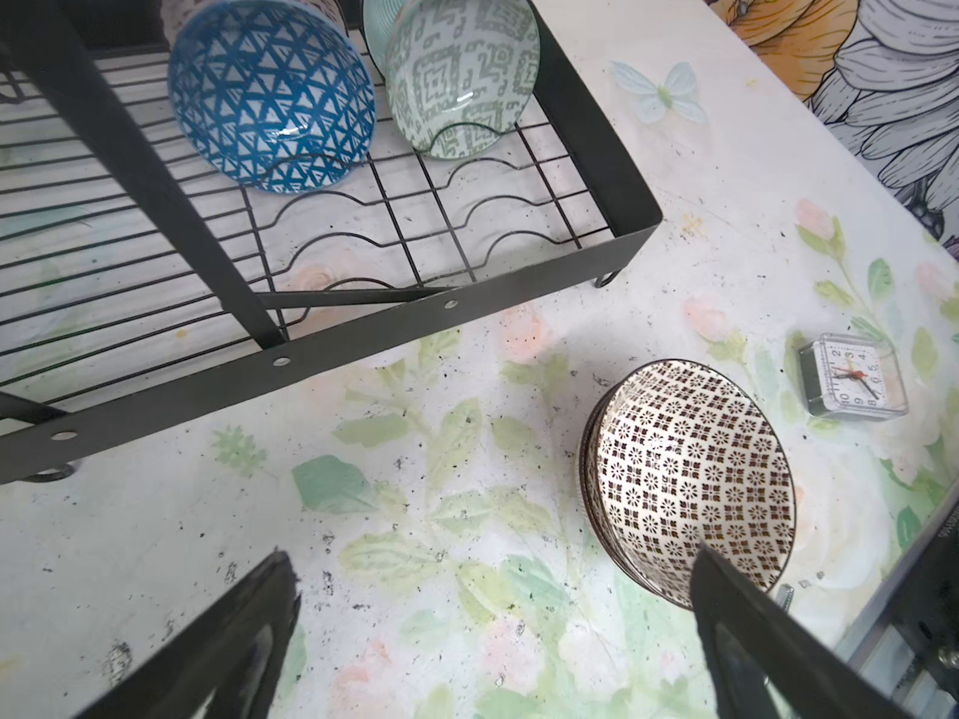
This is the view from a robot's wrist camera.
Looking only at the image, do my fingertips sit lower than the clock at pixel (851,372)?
Yes.
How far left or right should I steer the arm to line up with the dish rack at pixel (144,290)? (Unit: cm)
22.7cm to the left or so.
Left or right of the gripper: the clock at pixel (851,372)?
Right, judging by the image.
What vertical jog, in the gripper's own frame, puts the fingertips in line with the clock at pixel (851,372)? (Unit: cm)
The up/down offset of the clock at pixel (851,372) from the tool axis, in the gripper's own frame, is 7.2cm down.
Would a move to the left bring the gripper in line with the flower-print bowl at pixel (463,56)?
Yes
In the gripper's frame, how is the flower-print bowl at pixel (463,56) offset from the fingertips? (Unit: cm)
It's 2.1cm to the left, 13.8cm up and 33.2cm forward in the gripper's frame.
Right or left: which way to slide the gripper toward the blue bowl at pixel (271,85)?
Hmm, left.
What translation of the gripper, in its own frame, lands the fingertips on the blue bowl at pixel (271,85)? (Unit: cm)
The hand-frame displacement from the fingertips to the blue bowl at pixel (271,85) is 15.3cm to the left, 11.3cm up and 27.1cm forward.
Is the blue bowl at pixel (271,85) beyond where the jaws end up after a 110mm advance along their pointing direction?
Yes
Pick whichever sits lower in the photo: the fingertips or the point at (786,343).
The fingertips are lower in the photo.
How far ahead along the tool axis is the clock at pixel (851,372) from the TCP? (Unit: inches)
8.3in in the pointing direction.
